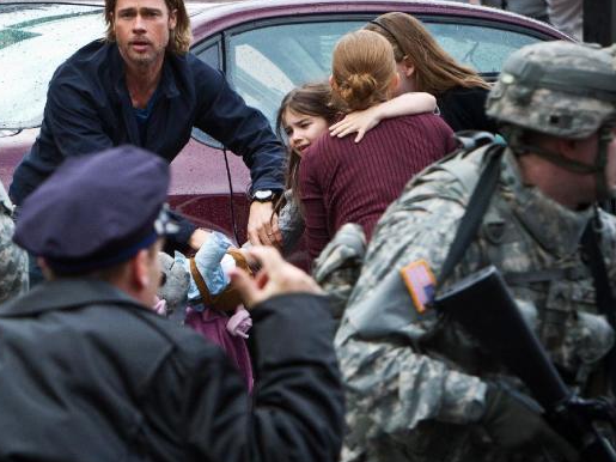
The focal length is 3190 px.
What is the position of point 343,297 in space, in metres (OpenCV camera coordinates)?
(0.07, 0.14, 6.51)

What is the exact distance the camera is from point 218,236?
10.2 m

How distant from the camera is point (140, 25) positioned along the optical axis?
1017 centimetres

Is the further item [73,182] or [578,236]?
[578,236]

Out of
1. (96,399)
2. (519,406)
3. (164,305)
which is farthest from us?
(164,305)

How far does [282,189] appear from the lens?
10478 millimetres

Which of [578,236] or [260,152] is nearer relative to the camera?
[578,236]

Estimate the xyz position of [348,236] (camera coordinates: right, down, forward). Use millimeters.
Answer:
(84, 11, 6564)

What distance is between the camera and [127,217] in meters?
4.92

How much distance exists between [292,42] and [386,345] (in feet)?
19.8

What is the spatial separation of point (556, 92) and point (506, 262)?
342 mm

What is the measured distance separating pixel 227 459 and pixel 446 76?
5.32 meters

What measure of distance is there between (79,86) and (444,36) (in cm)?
272

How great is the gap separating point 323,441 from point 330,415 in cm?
7

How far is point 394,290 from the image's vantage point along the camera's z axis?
5.99m

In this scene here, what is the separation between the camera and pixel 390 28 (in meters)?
9.99

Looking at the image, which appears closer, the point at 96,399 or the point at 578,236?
the point at 96,399

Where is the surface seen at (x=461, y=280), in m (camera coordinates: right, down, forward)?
(0.29, 0.09, 6.06)

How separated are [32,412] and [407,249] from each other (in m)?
1.54

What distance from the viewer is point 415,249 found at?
19.9ft

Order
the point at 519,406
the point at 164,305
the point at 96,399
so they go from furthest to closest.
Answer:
the point at 164,305 → the point at 519,406 → the point at 96,399

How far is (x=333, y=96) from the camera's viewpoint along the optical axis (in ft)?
30.7

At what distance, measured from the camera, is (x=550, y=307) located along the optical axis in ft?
20.3
